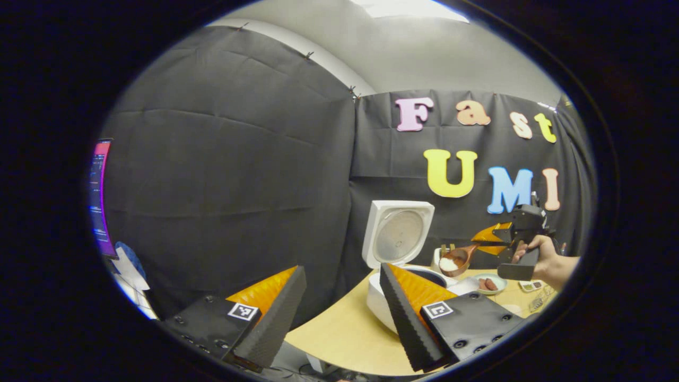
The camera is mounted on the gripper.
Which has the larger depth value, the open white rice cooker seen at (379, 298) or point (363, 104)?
point (363, 104)
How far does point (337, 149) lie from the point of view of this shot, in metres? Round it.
1.13
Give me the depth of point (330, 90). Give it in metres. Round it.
1.06
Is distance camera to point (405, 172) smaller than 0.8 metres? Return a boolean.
false
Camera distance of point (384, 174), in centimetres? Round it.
113
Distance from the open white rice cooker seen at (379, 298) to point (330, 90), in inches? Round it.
56
